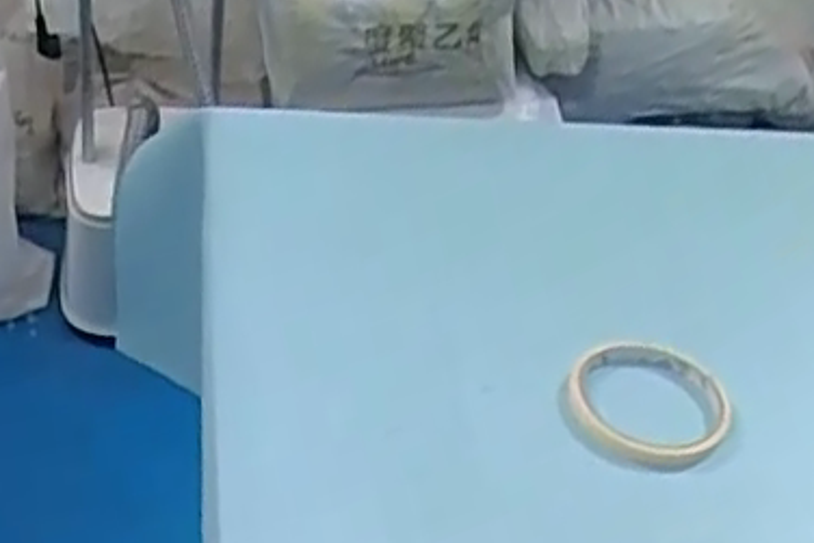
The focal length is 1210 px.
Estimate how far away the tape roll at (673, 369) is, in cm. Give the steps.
Edge pixels: (561, 406), (732, 406)
Real span ≈ 9.4 cm
Apparent span = 732 - 561 = 171 px
Depth = focal length · real span / apparent span = 1210 · 9.4 / 171 = 66.5 cm
